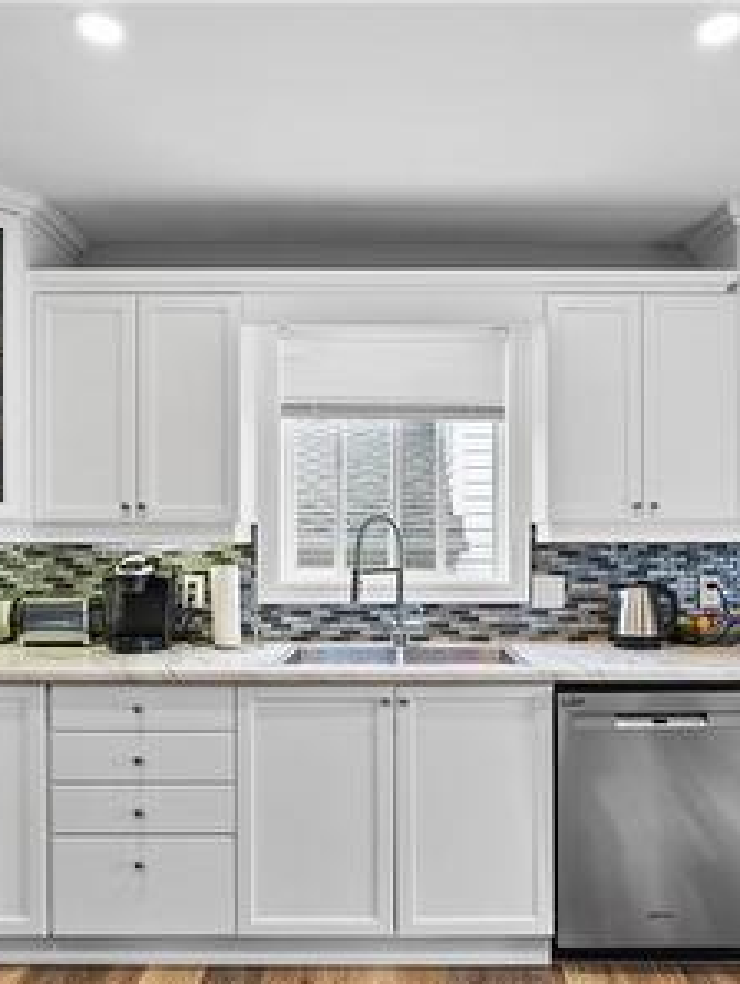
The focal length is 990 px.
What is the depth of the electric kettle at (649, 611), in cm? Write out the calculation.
Edges: (644, 581), (644, 649)
Real span ≈ 23.7 cm
Span in the image = 649 − 581 = 68 px
Distance from the camera = focal length × real span / span in the image = 990 × 23.7 / 68 = 345.0 cm
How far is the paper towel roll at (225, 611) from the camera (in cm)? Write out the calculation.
Edges: (224, 563), (227, 649)
Real span ≈ 29.6 cm
Span in the image = √((227 − 224)² + (649 − 563)²) = 86 px
Distance from the camera = focal length × real span / span in the image = 990 × 29.6 / 86 = 340.7 cm
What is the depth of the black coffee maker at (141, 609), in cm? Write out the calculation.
Edges: (139, 554), (139, 653)
Real span ≈ 33.6 cm
Span in the image = 653 − 554 = 99 px
Distance from the camera = focal length × real span / span in the image = 990 × 33.6 / 99 = 336.0 cm
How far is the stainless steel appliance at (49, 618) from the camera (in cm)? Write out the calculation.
Edges: (17, 620), (90, 620)
Real span ≈ 25.6 cm
Span in the image = 90 − 17 = 73 px
Distance from the camera = focal length × real span / span in the image = 990 × 25.6 / 73 = 347.2 cm
